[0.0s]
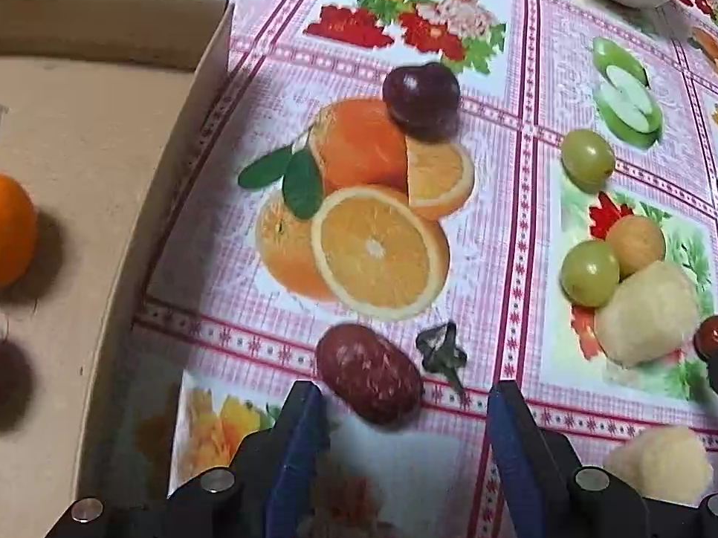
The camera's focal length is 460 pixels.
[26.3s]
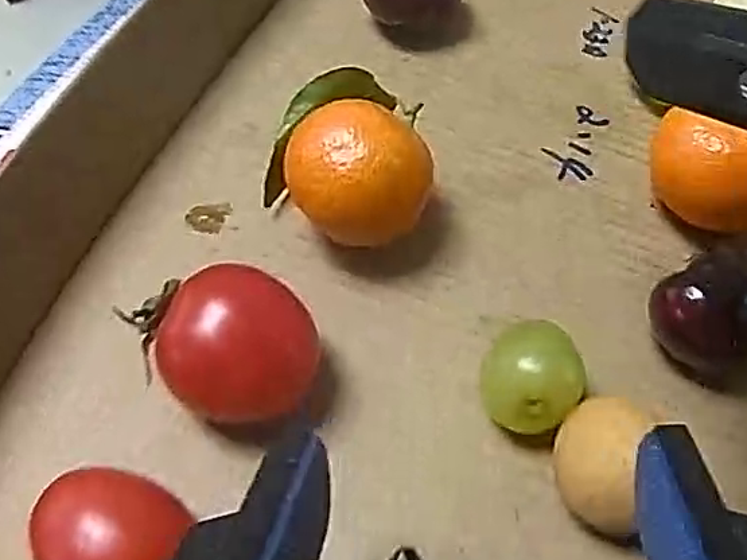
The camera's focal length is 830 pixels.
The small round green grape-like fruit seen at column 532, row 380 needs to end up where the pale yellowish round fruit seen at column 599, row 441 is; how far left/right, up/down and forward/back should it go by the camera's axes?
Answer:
Right by 1.2 centimetres; down by 1.0 centimetres; back by 0.9 centimetres.
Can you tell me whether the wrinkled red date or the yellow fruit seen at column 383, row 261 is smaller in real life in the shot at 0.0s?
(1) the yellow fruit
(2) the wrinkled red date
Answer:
(2) the wrinkled red date
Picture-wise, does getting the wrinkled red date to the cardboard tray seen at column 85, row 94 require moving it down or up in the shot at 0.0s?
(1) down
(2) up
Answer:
(2) up
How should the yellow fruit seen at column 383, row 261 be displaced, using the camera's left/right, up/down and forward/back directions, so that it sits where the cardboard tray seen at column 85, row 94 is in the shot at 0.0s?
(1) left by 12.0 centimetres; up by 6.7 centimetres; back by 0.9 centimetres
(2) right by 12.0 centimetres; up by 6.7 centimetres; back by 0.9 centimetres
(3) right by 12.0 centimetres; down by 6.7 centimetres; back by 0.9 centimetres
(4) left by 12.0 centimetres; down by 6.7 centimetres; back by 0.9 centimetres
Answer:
(1) left by 12.0 centimetres; up by 6.7 centimetres; back by 0.9 centimetres
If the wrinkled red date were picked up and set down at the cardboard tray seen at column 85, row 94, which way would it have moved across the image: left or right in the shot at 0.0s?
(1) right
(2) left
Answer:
(2) left
